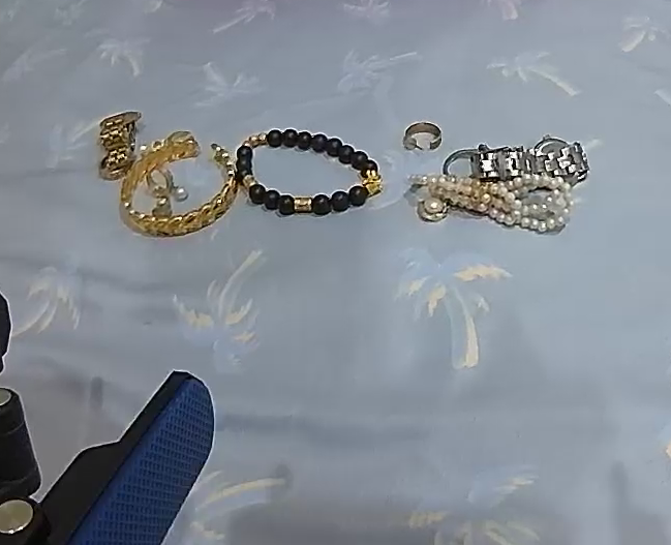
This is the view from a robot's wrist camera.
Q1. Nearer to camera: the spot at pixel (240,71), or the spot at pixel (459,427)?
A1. Looking at the spot at pixel (240,71) and the spot at pixel (459,427), the camera sits closer to the spot at pixel (459,427).

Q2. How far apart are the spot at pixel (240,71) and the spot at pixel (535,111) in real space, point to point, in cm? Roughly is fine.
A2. The spot at pixel (240,71) and the spot at pixel (535,111) are 17 centimetres apart.

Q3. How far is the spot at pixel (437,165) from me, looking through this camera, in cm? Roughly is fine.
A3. The distance from the camera to the spot at pixel (437,165) is 29 centimetres.

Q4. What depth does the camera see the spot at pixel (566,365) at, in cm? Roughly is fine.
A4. The spot at pixel (566,365) is at a depth of 21 centimetres.

